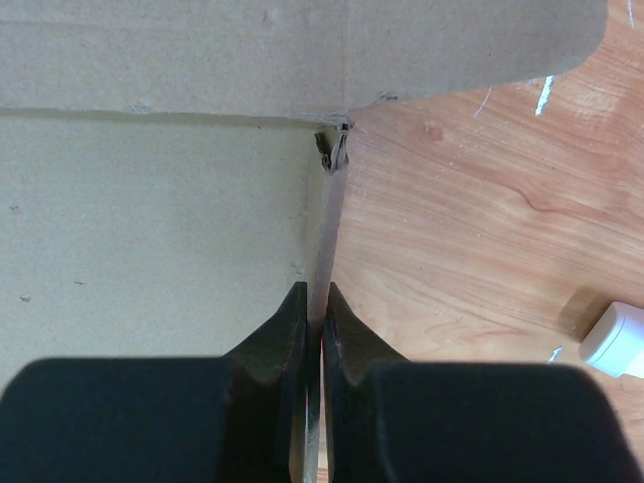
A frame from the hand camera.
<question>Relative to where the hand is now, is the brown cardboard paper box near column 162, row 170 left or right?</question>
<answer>left</answer>
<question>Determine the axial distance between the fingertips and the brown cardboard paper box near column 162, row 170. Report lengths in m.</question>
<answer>0.029 m</answer>
